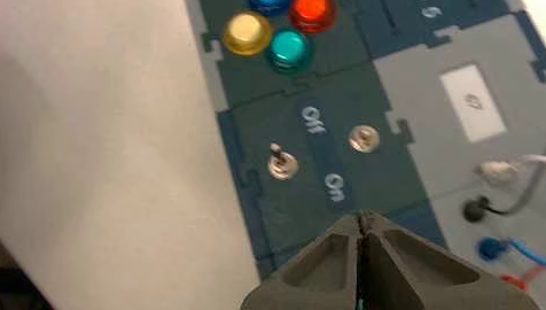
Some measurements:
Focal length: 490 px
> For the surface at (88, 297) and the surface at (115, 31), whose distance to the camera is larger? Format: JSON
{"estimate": "surface at (115, 31)"}
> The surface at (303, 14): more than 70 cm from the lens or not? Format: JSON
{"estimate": false}
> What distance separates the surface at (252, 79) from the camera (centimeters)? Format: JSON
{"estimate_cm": 32.3}
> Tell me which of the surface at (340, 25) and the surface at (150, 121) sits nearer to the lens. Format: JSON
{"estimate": "surface at (340, 25)"}
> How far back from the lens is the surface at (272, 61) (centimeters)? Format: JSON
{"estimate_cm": 32.3}
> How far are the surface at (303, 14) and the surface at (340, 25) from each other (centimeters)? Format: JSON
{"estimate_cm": 2.6}
